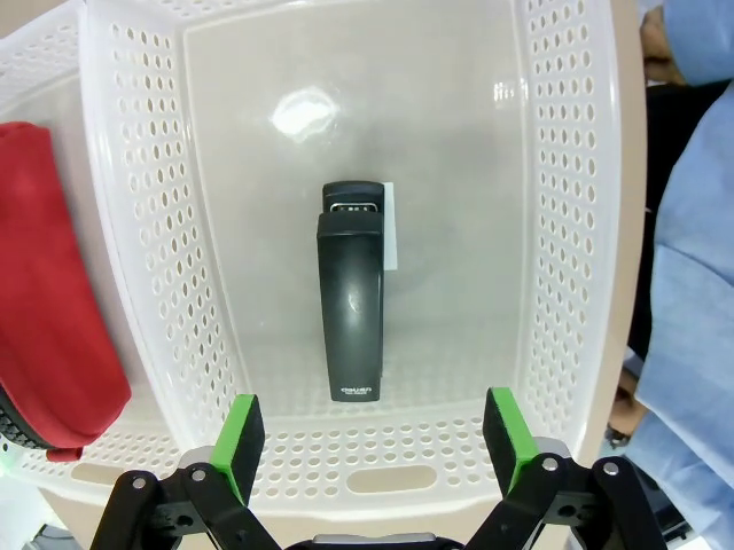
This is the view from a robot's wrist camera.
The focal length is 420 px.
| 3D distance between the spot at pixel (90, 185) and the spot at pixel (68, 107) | 54mm |
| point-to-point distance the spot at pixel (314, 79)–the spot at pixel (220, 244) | 108mm |
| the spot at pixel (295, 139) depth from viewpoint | 212mm |
